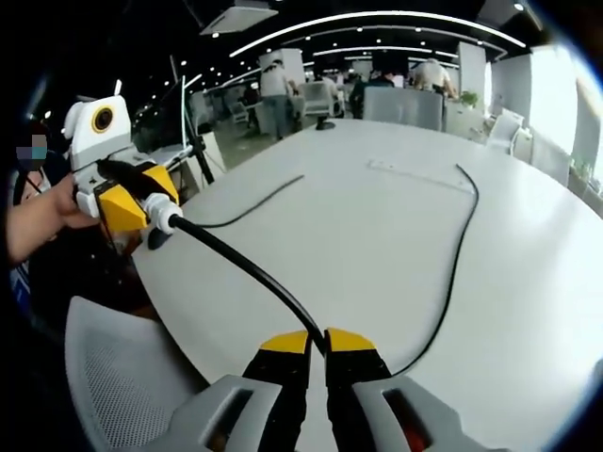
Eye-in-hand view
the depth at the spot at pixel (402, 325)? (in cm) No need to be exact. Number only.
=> 20
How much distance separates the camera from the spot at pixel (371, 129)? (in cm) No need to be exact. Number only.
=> 81
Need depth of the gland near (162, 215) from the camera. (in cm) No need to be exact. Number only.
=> 10
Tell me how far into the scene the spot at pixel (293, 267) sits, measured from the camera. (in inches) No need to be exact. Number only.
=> 12
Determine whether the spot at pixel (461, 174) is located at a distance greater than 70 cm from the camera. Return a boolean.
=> false
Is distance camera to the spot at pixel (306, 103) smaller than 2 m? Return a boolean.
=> false
